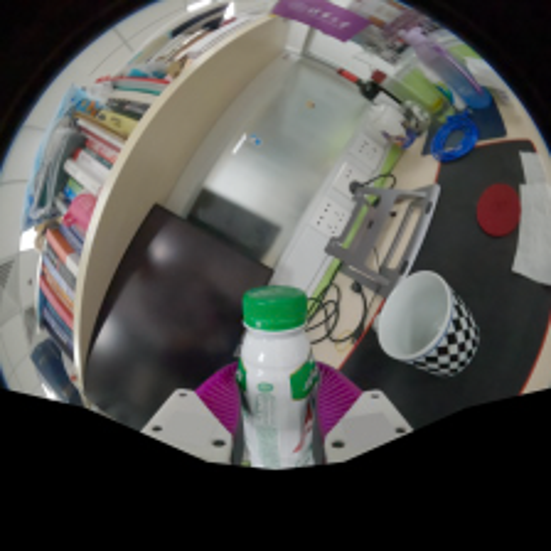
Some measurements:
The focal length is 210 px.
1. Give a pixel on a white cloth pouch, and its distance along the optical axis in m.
White cloth pouch not visible
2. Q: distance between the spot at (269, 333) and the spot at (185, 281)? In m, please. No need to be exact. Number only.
0.38
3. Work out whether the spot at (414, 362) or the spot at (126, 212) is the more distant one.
spot at (126, 212)
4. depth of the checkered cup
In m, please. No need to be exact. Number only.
0.17
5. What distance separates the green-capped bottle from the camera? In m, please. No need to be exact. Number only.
0.10
